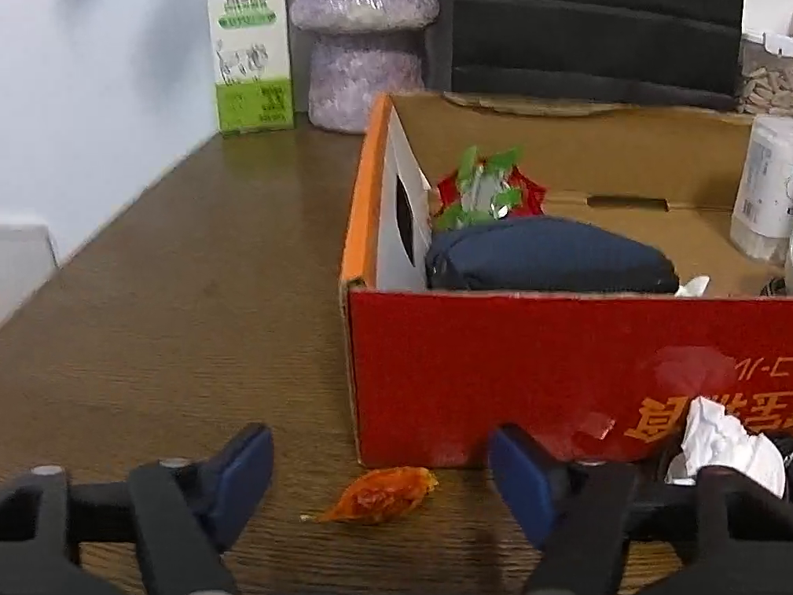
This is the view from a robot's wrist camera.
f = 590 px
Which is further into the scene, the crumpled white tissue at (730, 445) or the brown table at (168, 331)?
brown table
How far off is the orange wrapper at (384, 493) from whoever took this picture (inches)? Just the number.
6.7
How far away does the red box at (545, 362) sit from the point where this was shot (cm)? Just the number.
15.9
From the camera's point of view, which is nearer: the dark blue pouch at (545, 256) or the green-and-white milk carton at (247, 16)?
dark blue pouch
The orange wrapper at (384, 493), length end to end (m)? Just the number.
0.035
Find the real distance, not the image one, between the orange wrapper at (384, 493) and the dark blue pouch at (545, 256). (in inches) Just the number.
3.5
